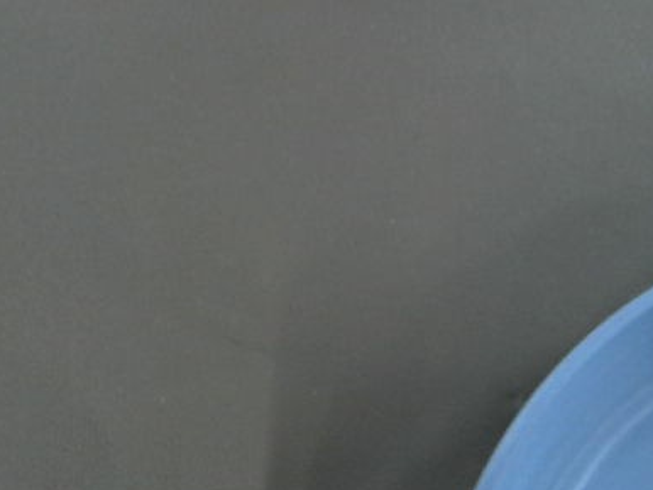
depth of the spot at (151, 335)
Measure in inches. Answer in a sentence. Along the camera's viewing axis, the spot at (151, 335) is 7.1 inches out.
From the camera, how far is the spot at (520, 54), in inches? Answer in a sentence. Along the camera's viewing axis, the spot at (520, 54) is 7.7 inches out.
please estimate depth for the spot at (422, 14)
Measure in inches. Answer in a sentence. The spot at (422, 14) has a depth from the camera of 7.7 inches.
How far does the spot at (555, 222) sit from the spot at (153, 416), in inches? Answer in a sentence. The spot at (153, 416) and the spot at (555, 222) sit about 4.2 inches from each other.
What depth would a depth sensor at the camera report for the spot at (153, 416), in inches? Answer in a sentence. The camera is separated from the spot at (153, 416) by 7.0 inches.
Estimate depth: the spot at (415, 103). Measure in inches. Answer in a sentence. The estimated depth of the spot at (415, 103) from the camera is 7.6 inches.
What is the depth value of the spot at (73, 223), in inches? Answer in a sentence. From the viewpoint of this photo, the spot at (73, 223) is 7.1 inches away.
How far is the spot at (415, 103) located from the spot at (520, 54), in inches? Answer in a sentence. Going straight from the spot at (415, 103) to the spot at (520, 54) covers 1.2 inches.
